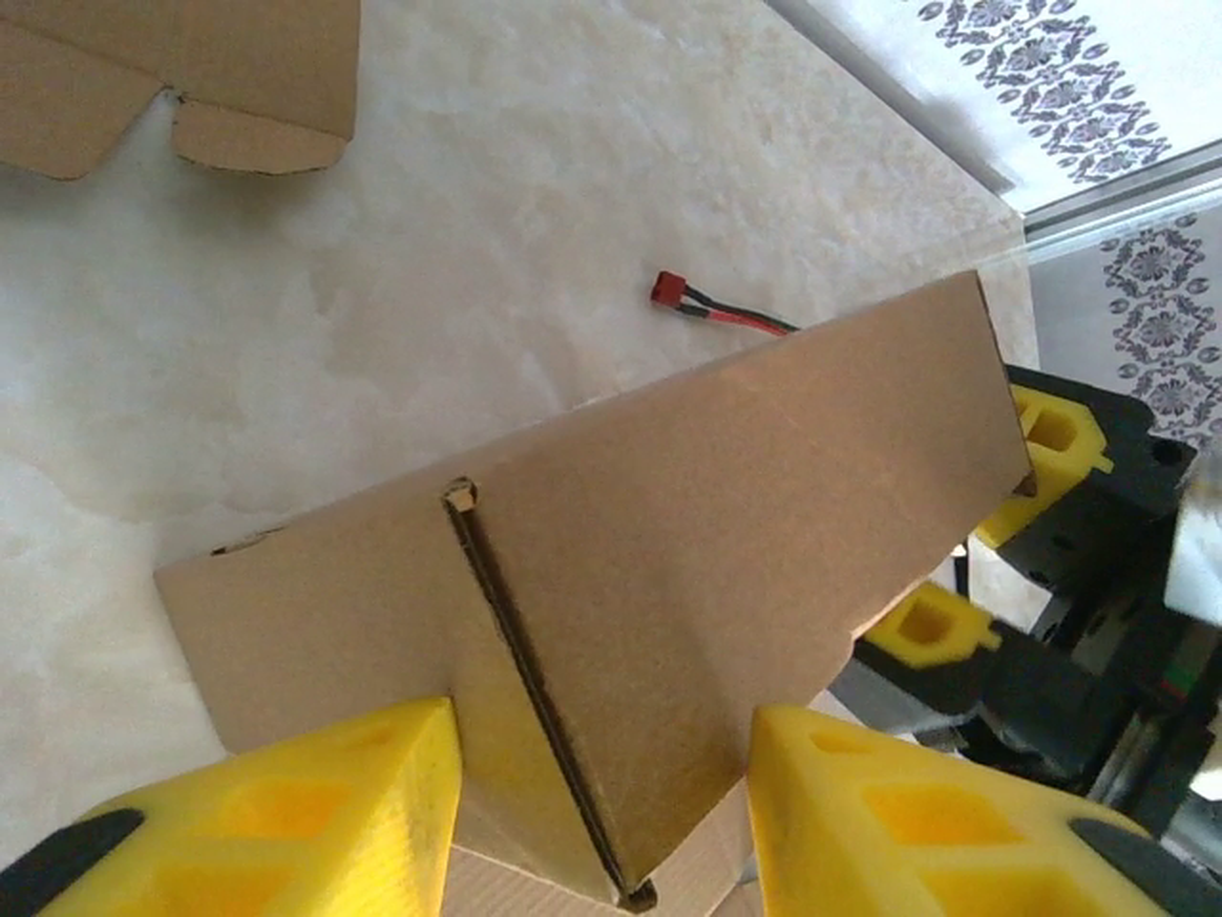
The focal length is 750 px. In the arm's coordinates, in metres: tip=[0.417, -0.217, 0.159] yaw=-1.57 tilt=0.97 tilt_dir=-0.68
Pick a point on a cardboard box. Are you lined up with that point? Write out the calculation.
Cardboard box: pixel (726, 516)
Spot straight below the gripper: (604, 739)
Gap right in the image ~ 0.014 m
Gap up in the image ~ 0.028 m
Image right, in the arm's axes = (cos(yaw), sin(yaw)) = (cos(-1.57), sin(-1.57)) = (0.001, -1.000)
Image up, in the arm's axes = (-sin(yaw), cos(yaw)) = (1.000, 0.001)
Move = gap right * image right + gap up * image up = 0.014 * (0.001, -1.000) + 0.028 * (1.000, 0.001) = (0.028, -0.014) m
New position = tip + move = (0.417, -0.217) + (0.028, -0.014) = (0.445, -0.231) m
Length of the move = sqrt(0.028**2 + (-0.014)**2) = 0.031 m
Lined up (within 0.02 m)? 0.031 >= 0.02, so no
